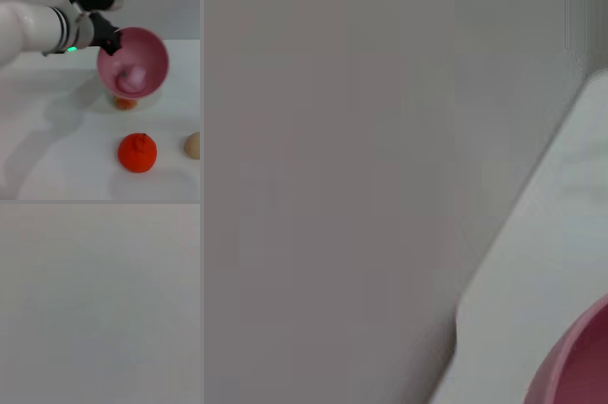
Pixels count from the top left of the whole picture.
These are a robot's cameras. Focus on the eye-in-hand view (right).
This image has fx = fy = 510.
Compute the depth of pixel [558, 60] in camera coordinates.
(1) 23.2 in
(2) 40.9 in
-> 1
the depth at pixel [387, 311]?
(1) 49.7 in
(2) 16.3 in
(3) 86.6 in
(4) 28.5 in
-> 2
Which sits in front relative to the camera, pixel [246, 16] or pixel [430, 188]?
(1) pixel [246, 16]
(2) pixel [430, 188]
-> 1
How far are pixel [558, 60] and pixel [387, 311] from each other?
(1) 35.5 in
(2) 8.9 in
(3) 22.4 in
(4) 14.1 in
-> 4
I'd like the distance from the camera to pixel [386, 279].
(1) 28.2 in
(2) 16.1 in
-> 2
